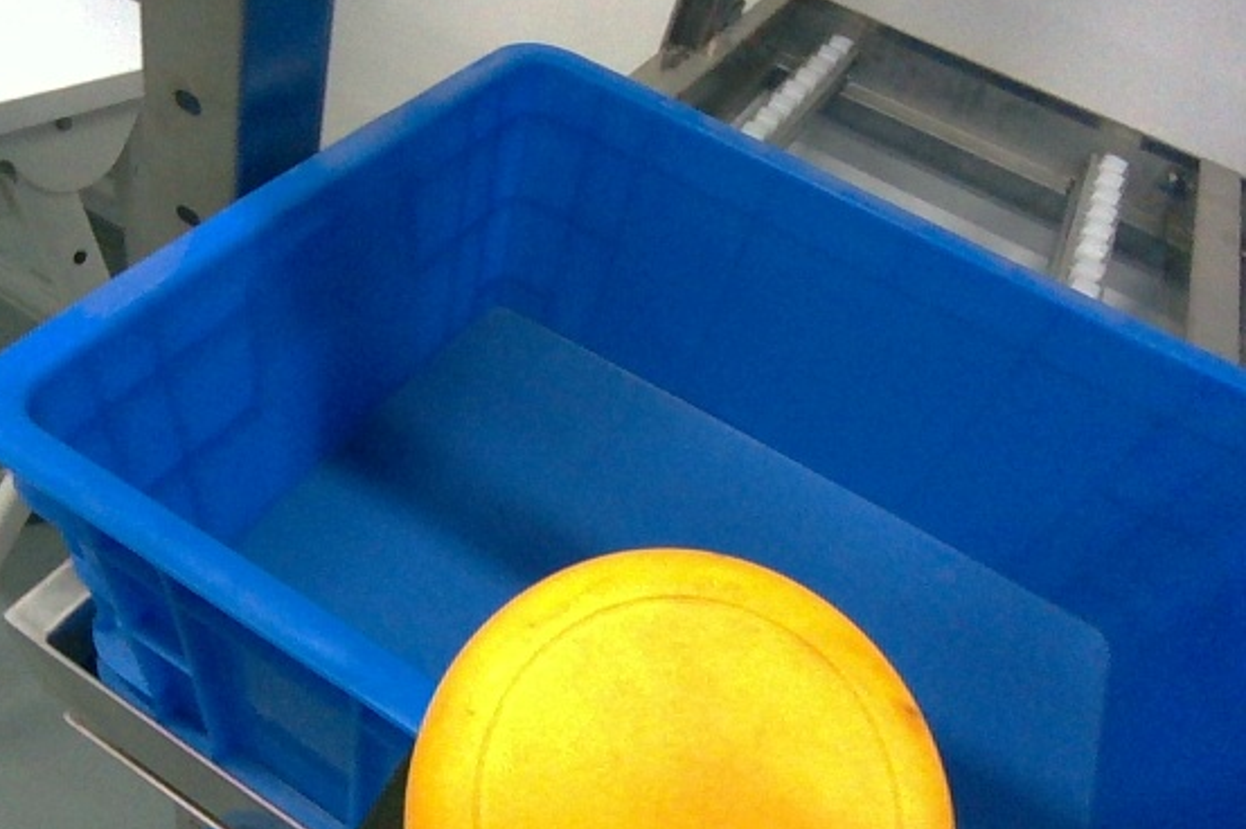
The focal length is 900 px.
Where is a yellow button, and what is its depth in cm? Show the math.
Position in the image: (679, 771)
Edges: (406, 778), (947, 778)
Size in pixels = 947 - 406 = 541 px
Actual size ≈ 4.1 cm
Depth = focal length · actual size / size in pixels = 900 · 4.1 / 541 = 6.8 cm
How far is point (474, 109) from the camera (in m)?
0.40
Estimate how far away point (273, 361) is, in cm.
34.8
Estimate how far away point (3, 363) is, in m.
0.24
